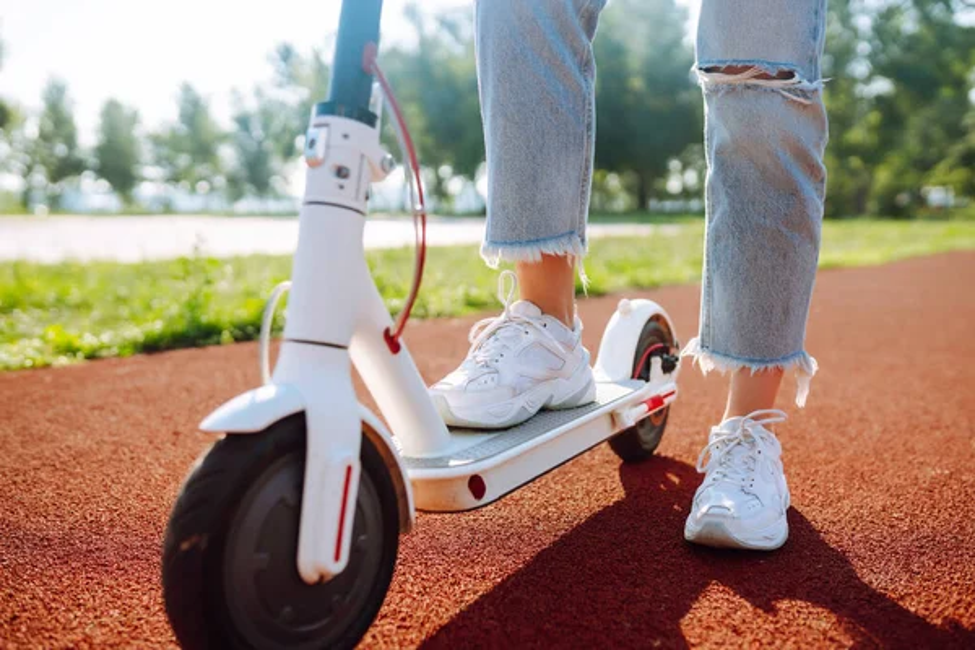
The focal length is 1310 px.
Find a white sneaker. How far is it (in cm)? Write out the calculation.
Pixel: (515, 368)
Endpoints: (437, 408), (580, 335)
Apparent size = √((580 − 437)² + (408 − 335)²) = 161 px
Real size ≈ 19.7 cm
Distance from the camera = focal length × real size / apparent size = 1310 × 19.7 / 161 = 160.3 cm
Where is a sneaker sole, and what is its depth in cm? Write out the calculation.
Pixel: (520, 405)
Endpoints: (444, 420), (595, 389)
Apparent size = √((595 − 444)² + (420 − 389)²) = 154 px
Real size ≈ 18.9 cm
Distance from the camera = focal length × real size / apparent size = 1310 × 18.9 / 154 = 160.8 cm
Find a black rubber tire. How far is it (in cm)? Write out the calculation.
Pixel: (654, 423)
Endpoints: (636, 462), (658, 317)
Apparent size = √((658 − 636)² + (462 − 317)²) = 147 px
Real size ≈ 21.7 cm
Distance from the camera = focal length × real size / apparent size = 1310 × 21.7 / 147 = 193.4 cm
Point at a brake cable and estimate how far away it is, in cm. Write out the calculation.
Pixel: (415, 194)
Endpoints: (372, 44), (398, 350)
Apparent size = √((398 − 372)² + (350 − 44)²) = 307 px
Real size ≈ 31.0 cm
Distance from the camera = focal length × real size / apparent size = 1310 × 31.0 / 307 = 132.3 cm
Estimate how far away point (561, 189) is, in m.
1.622
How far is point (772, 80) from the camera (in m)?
1.551
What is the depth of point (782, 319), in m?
1.601
